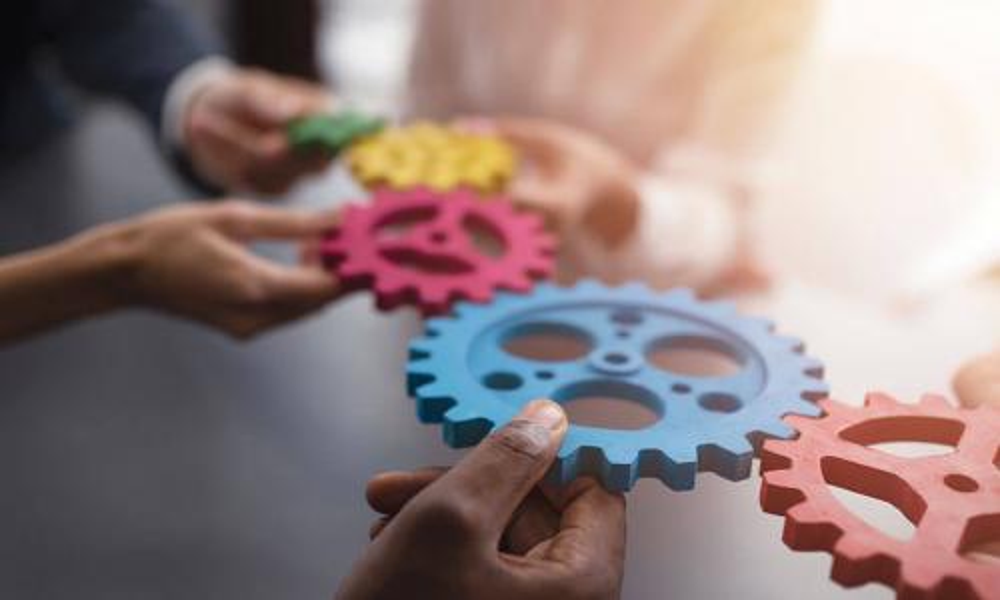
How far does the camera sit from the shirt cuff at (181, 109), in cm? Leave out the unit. 103.1
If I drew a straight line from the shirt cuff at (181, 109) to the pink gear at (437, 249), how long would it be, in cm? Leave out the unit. 31.9
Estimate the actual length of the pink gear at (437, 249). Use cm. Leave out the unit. 11.2
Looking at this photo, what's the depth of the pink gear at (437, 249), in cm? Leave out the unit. 78.1
